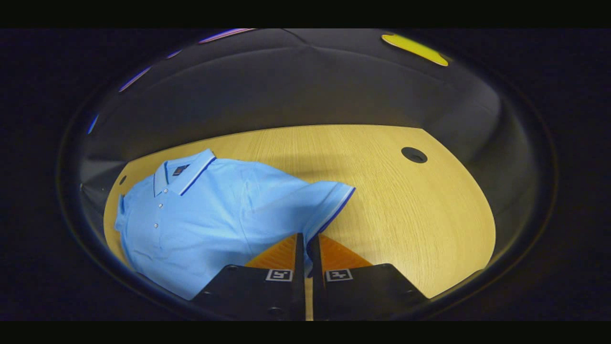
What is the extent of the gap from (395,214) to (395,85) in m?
0.277

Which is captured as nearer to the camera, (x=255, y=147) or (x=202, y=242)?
(x=202, y=242)

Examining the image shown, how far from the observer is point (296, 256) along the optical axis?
10.1cm

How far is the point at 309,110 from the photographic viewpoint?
28.6 centimetres

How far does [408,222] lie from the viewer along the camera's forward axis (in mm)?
160

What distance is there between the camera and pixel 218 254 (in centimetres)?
13.1

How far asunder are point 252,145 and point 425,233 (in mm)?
338

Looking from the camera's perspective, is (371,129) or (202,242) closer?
(202,242)

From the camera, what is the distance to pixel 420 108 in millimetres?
268

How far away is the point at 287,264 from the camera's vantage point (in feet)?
0.290

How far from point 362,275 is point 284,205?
128 mm

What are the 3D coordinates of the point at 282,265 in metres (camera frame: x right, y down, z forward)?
(-0.016, 0.069, 0.086)

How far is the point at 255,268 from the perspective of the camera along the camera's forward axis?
0.073 metres

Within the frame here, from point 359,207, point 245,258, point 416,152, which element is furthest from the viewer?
point 416,152

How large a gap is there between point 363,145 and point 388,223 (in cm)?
17.4

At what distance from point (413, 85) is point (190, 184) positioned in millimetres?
483

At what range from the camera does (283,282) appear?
0.203ft

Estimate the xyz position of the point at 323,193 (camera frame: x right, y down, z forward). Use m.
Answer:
(0.021, 0.023, 0.177)

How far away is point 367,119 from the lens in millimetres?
317

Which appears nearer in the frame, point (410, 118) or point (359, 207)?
point (359, 207)

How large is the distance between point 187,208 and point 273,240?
0.143 m

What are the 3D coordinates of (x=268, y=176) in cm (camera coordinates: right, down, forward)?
(-5.4, 0.1, 20.8)

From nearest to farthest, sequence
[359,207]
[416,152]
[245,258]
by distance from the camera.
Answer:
[245,258] < [359,207] < [416,152]
